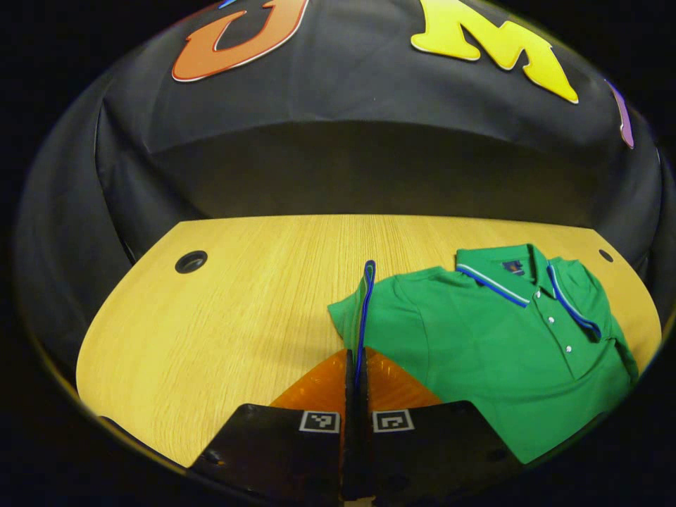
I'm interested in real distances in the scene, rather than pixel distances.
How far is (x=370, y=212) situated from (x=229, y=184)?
0.25 m

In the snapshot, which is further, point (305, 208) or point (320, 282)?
point (305, 208)

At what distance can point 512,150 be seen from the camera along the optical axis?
0.24 m

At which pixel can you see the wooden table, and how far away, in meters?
[226, 317], 0.202 meters

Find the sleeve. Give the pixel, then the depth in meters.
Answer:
[364, 303], 0.201 meters

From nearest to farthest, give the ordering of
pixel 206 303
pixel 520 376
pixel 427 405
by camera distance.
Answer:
pixel 427 405
pixel 520 376
pixel 206 303

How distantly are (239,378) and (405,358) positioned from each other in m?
0.14

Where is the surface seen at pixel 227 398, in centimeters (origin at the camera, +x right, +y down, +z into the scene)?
(-9.1, 12.8, 12.7)

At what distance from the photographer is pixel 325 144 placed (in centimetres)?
28.2

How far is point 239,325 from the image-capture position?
0.19 m

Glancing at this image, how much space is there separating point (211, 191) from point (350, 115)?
267mm

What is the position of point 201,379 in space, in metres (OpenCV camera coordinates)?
(-0.122, 0.121, 0.138)

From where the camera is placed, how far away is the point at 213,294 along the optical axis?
0.749ft

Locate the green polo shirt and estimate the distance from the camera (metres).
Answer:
(509,346), 0.147 metres

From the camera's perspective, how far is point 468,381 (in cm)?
13.0

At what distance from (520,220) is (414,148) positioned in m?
0.29

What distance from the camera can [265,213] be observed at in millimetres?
375

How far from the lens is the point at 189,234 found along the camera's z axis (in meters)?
0.34

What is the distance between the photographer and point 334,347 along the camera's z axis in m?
0.17

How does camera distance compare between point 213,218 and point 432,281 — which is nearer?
point 432,281
